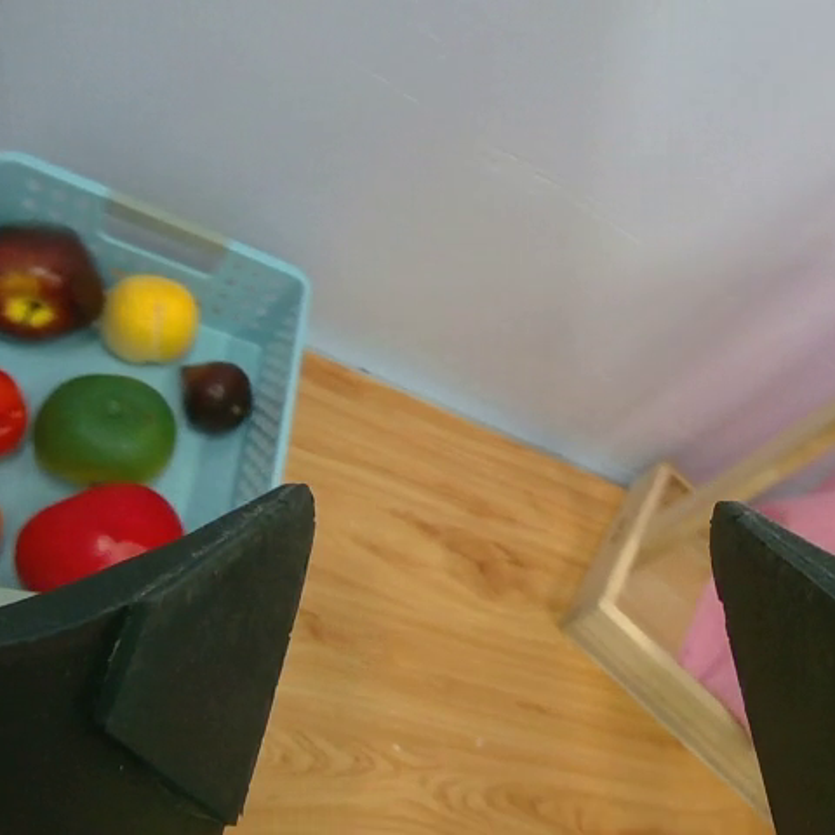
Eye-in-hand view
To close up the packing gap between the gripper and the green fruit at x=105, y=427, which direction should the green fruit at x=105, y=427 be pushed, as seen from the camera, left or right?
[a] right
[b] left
[a] right

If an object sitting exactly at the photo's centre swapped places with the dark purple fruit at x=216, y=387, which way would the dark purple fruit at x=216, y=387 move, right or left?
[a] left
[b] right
[b] right

